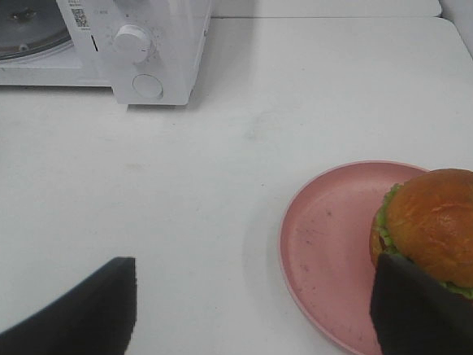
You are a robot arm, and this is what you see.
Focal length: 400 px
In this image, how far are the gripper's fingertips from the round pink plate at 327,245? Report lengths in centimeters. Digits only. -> 28.4
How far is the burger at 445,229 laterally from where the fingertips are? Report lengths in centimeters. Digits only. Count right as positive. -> +14.3
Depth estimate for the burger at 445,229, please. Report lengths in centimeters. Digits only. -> 30.0
